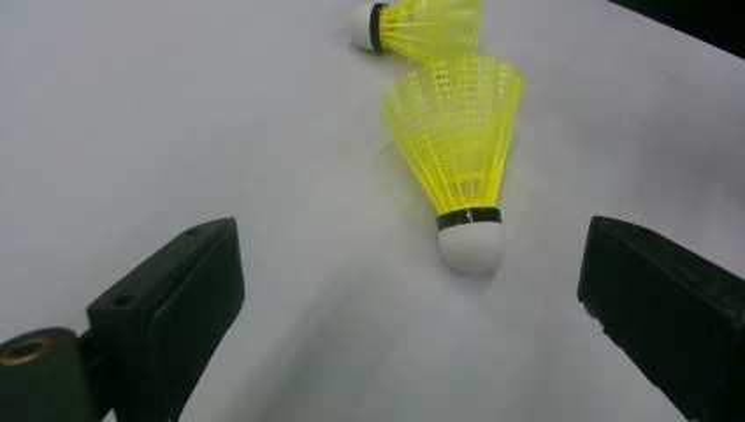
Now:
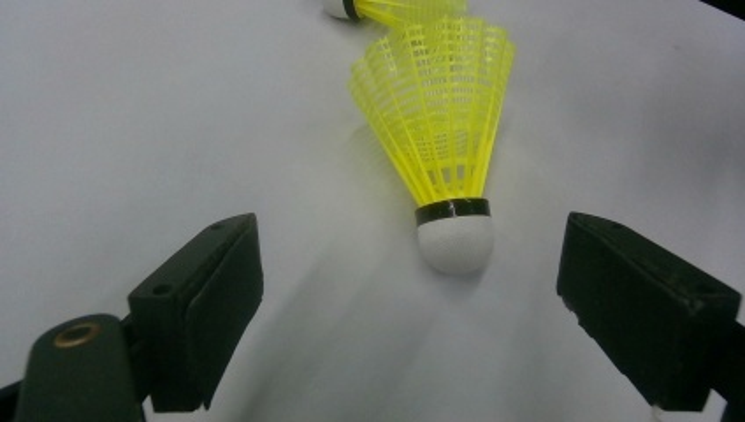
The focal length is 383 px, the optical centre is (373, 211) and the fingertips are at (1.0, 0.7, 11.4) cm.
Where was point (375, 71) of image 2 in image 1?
[404, 99]
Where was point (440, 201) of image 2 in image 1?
[458, 210]
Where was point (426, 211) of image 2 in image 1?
[446, 218]
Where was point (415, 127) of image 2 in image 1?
[438, 147]
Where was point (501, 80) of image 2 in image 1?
[511, 107]
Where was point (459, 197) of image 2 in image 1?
[475, 206]
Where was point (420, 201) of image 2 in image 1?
[441, 209]
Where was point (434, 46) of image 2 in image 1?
[455, 80]
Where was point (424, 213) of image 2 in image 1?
[444, 220]
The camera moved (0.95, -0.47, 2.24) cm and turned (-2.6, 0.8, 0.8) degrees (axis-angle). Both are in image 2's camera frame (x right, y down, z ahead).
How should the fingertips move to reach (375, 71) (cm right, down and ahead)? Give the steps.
Same point in image 1: (404, 99)
Lens distortion: small
Without the rotation = (404, 99) rotated by (2.6, -0.8, -0.8) degrees = (397, 80)
Disparity in x = 397 - 375 = 22 px
Pixels from centre = 397 - 373 = 24 px
Depth = (focal length * move right - pixels from centre * move ahead) / disparity = (383 * 0.95 - 24 * 2.24) / 22 = (363.85 - 53.76) / 22 = 310.09 / 22 = 14.1 cm
Right of the camera = (x - centre x) * depth / focal length = (375 - 373) * 14.1 / 383 = 0.1 cm
Down from the camera = (y - centre y) * depth / focal length = (71 - 211) * 14.1 / 383 = -5.2 cm
From the fingertips = (right, down, depth) - fingertips = (0.1, -5.2, 14.1) - (1.0, 0.7, 11.4) = (-0.9, -5.9, 2.7) cm
Between the fingers? no
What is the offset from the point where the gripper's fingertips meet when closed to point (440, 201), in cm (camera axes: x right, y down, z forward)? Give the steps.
Same point in image 1: (458, 210)
Lens distortion: small, but there's too little parallax to triangulate reliably
Depth by eye ~ 13.0 cm
Right of the camera = (x - centre x) * depth / focal length = (440 - 373) * 13.0 / 383 = 2.3 cm
Down from the camera = (y - centre y) * depth / focal length = (201 - 211) * 13.0 / 383 = -0.3 cm
From the fingertips = (right, down, depth) - fingertips = (2.3, -0.3, 13.0) - (1.0, 0.7, 11.4) = (1.3, -1.0, 1.6) cm
Between the fingers? no
